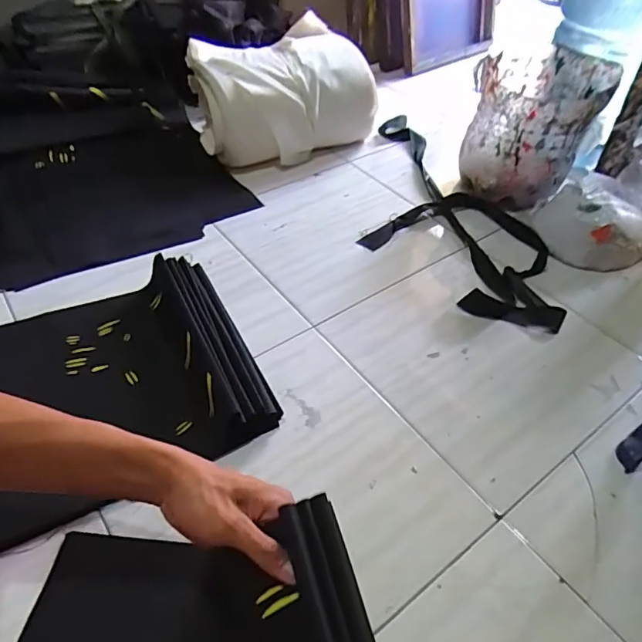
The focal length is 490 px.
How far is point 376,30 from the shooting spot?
1.332 metres

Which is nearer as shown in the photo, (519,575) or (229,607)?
(229,607)

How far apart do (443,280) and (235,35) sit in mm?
761

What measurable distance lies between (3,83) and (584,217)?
1158mm

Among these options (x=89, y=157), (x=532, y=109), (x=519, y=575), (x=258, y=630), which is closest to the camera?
(x=258, y=630)

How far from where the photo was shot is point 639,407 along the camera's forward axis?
27.76 inches

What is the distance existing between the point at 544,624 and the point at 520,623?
25mm

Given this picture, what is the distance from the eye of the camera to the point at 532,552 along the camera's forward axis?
560mm

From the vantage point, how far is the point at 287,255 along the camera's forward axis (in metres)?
0.904

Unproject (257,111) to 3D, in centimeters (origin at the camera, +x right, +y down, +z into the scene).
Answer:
(-13.1, -43.0, 99.7)

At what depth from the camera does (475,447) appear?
66.4cm

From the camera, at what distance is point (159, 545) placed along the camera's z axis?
55.1cm

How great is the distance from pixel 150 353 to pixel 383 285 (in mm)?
408

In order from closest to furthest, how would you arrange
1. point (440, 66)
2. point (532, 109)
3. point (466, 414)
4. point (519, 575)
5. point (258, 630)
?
point (258, 630)
point (519, 575)
point (466, 414)
point (532, 109)
point (440, 66)

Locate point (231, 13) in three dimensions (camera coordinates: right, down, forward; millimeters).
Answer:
(-215, -743, 1175)

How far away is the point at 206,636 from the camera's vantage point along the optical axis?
472 millimetres

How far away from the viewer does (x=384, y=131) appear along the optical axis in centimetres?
118.0

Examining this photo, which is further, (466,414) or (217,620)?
(466,414)

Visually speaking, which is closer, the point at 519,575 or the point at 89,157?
the point at 519,575

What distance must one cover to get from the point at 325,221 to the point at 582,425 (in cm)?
57.6

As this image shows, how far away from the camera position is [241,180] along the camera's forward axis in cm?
106.4

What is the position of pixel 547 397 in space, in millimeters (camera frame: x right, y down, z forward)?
(334, 113, 717)

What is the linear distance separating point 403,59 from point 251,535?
1.347 metres
